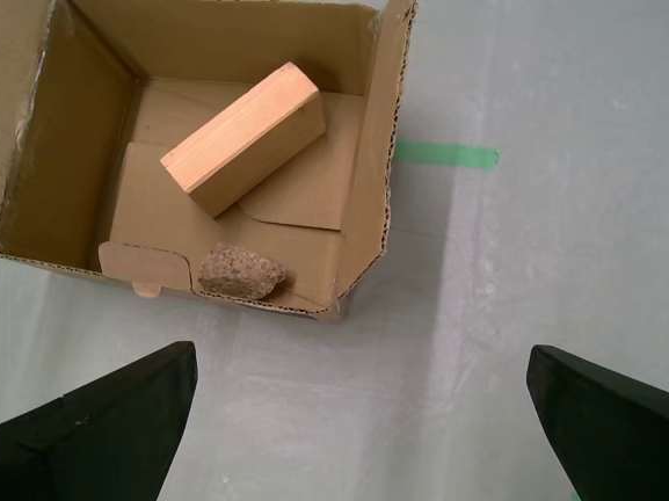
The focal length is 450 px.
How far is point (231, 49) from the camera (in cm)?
36.3
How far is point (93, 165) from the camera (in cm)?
38.8
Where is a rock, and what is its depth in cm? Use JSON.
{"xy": [232, 271], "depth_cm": 35.4}
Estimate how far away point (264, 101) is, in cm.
33.5
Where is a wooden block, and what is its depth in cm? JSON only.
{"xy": [242, 145], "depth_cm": 33.1}
